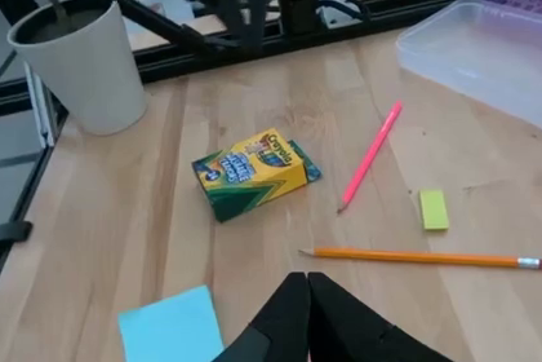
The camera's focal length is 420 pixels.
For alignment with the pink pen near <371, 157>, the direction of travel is right.
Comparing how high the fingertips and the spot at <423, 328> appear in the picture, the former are higher.
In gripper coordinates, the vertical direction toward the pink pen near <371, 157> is down.
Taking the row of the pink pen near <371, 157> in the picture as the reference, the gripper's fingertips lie below it.
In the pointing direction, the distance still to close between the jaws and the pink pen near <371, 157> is 32 centimeters.
